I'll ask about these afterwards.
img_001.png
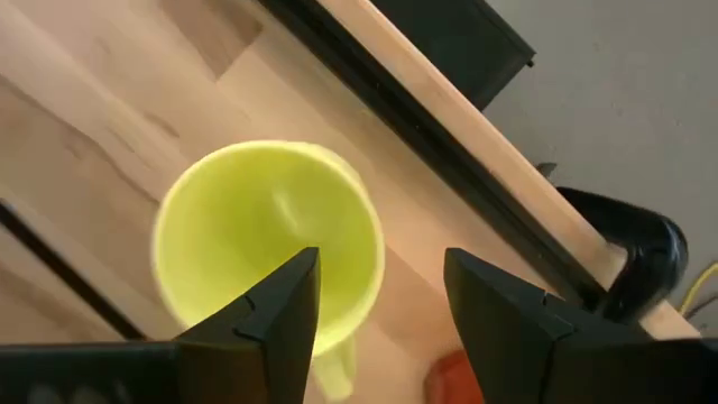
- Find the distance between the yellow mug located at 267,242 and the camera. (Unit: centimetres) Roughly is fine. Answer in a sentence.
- The scene depth at the yellow mug located at 267,242 is 20 cm.
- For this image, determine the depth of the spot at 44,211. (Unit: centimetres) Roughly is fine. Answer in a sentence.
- Measured from the camera, the spot at 44,211 is 22 cm away.
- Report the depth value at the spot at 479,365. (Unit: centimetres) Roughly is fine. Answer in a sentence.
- The distance from the camera to the spot at 479,365 comes out to 9 cm.
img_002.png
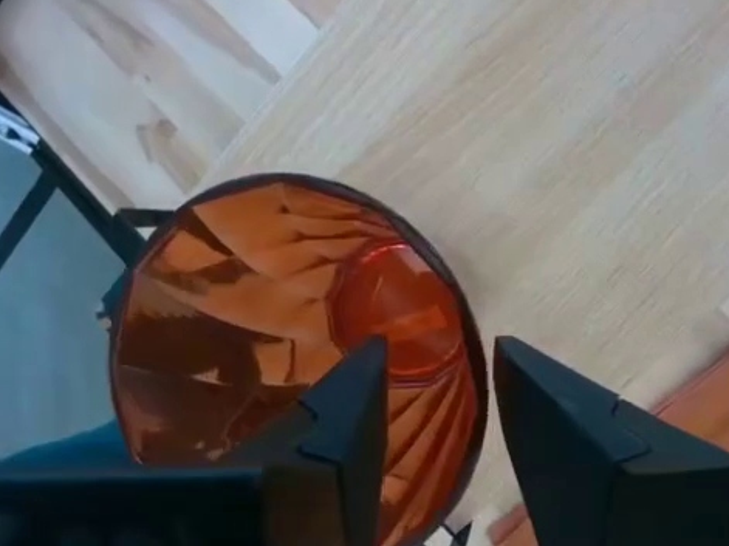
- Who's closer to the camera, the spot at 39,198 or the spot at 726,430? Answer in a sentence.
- Of the two, the spot at 39,198 and the spot at 726,430, the one nearest the camera is the spot at 726,430.
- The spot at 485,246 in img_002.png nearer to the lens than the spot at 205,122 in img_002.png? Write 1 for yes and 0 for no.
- 1
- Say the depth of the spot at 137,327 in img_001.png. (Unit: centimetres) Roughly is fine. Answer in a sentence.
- The distance from the camera to the spot at 137,327 in img_001.png is 23 cm.
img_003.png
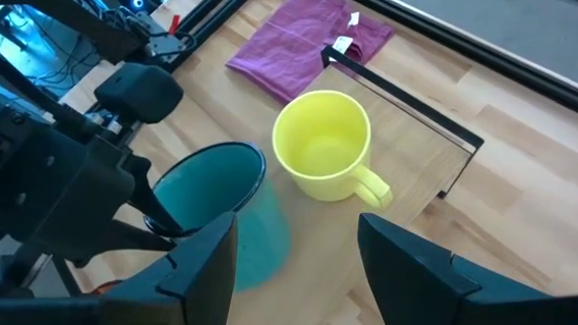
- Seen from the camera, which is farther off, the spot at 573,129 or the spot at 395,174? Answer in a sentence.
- Out of the spot at 573,129 and the spot at 395,174, the one further from the camera is the spot at 573,129.
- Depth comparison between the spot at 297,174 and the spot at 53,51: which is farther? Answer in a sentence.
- Between the spot at 297,174 and the spot at 53,51, the more distant from the lens is the spot at 53,51.
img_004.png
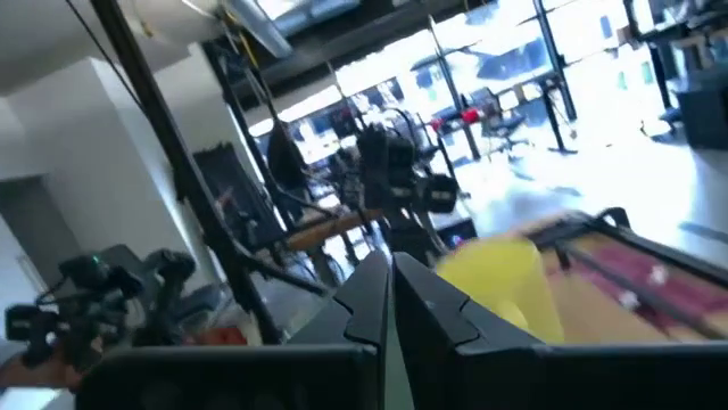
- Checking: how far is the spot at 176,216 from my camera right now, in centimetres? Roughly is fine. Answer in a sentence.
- From where the picture was taken, the spot at 176,216 is about 395 cm away.
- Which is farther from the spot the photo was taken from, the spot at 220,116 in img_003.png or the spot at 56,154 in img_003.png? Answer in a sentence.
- Of the two, the spot at 220,116 in img_003.png and the spot at 56,154 in img_003.png, the farther is the spot at 220,116 in img_003.png.
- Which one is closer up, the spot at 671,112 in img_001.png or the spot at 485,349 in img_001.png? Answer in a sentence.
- Between the spot at 671,112 in img_001.png and the spot at 485,349 in img_001.png, the lens is nearest to the spot at 485,349 in img_001.png.
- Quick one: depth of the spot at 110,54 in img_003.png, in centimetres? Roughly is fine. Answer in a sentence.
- From where the picture was taken, the spot at 110,54 in img_003.png is about 55 cm away.
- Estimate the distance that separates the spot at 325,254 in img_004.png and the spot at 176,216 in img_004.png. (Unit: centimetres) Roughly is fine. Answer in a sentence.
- Between the spot at 325,254 in img_004.png and the spot at 176,216 in img_004.png, the distance is 256 cm.
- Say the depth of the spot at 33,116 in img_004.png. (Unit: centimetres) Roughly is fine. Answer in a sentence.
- Along the camera's viewing axis, the spot at 33,116 in img_004.png is 370 cm out.
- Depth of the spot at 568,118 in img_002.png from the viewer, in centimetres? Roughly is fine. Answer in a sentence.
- The camera is separated from the spot at 568,118 in img_002.png by 18 cm.
